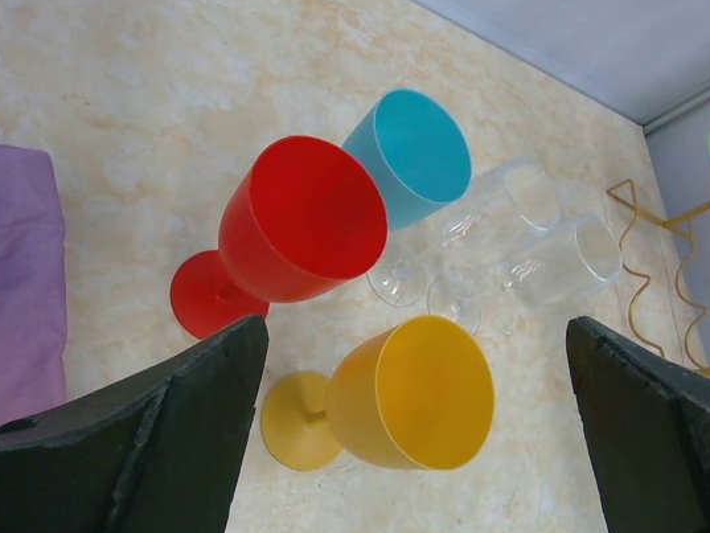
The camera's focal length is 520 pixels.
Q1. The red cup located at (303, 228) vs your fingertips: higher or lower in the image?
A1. higher

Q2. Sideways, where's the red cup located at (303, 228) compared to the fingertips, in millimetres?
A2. left 73 mm

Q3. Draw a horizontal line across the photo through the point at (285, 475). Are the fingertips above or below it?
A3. above

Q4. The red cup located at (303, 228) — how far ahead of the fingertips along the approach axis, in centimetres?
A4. about 14.7 cm

